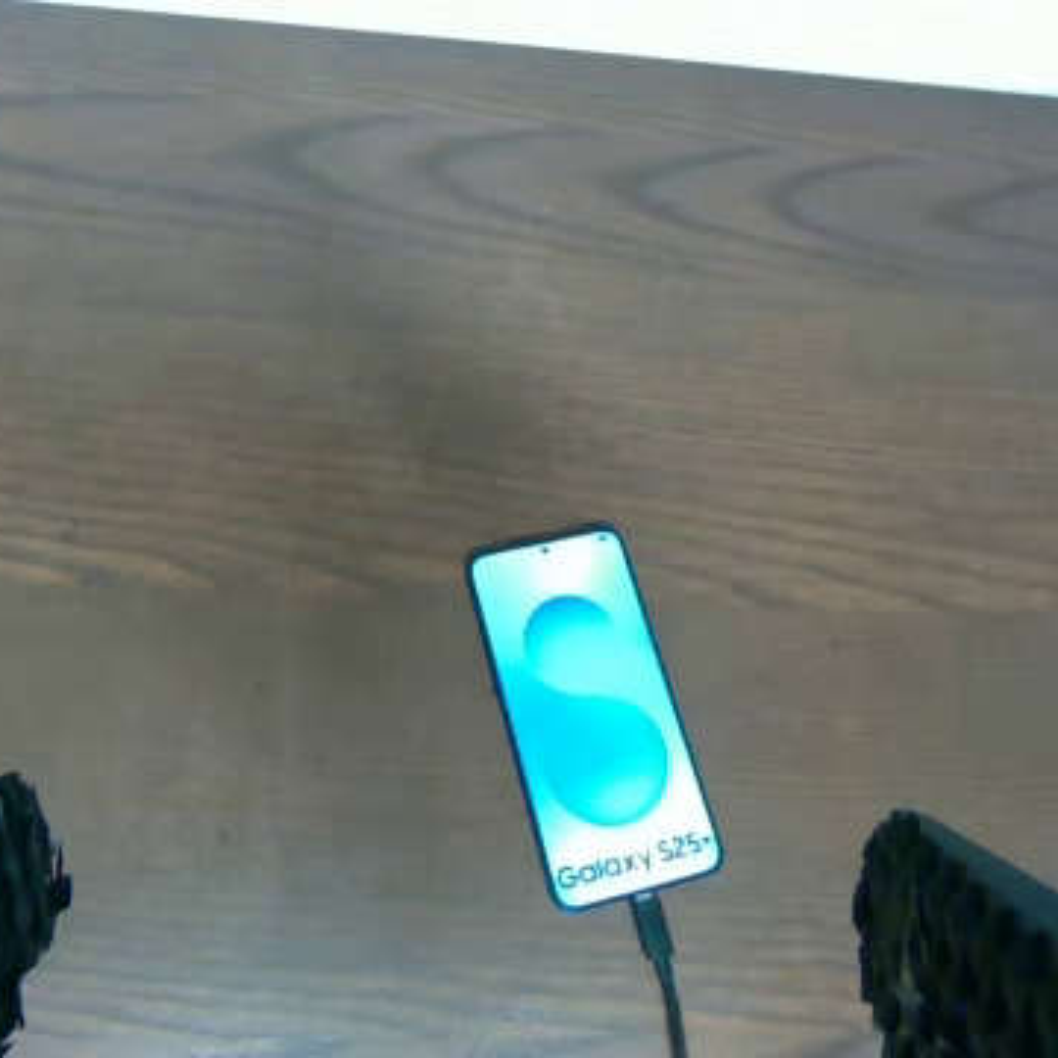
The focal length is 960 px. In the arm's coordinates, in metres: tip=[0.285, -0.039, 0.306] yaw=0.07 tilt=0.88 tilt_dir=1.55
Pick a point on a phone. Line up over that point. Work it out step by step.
Phone: at (583, 689)
Going straight down, the gripper lands at: (360, 928)
Gap right in the picture ≈ 0.092 m
Gap up in the picture ≈ 0.099 m
Picture right, in the arm's axes = (cos(yaw), sin(yaw)) = (cos(0.07), sin(0.07)) = (0.998, 0.070)
Picture up, in the arm's axes = (-sin(yaw), cos(yaw)) = (-0.070, 0.998)
Move = gap right × picture right + gap up × picture up = 0.092 × (0.998, 0.070) + 0.099 × (-0.070, 0.998) = (0.085, 0.105) m
Goal = tip + move = (0.285, -0.039) + (0.085, 0.105) = (0.370, 0.066) m
Distance to move = √(0.085² + 0.105²) = 0.135 m
Lined up to begin with (within 0.02 m)? 0.135 ≥ 0.02, so no
